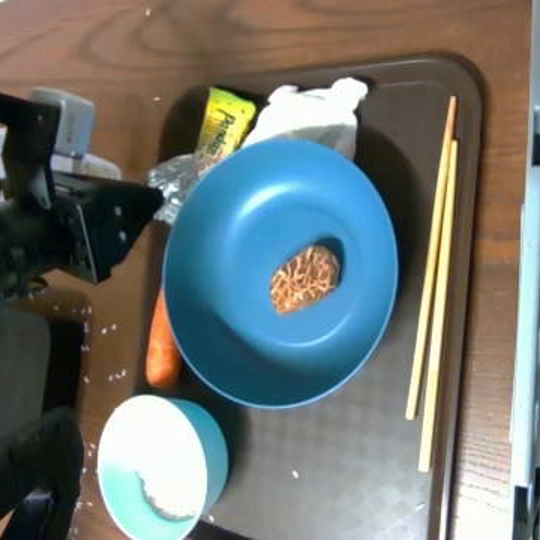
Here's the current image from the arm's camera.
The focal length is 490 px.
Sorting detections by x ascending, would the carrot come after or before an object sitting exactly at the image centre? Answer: Before.
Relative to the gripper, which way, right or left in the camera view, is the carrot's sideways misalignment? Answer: Left.
